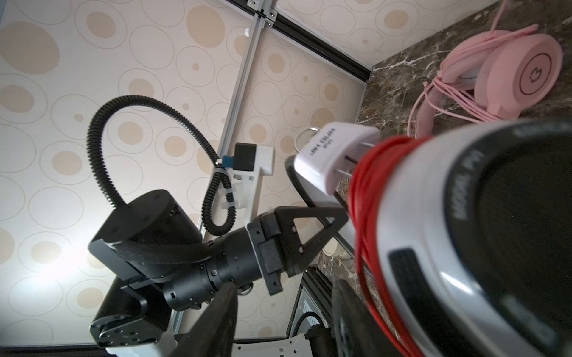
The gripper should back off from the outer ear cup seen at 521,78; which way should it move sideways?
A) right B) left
B)
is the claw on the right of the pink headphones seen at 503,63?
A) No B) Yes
A)
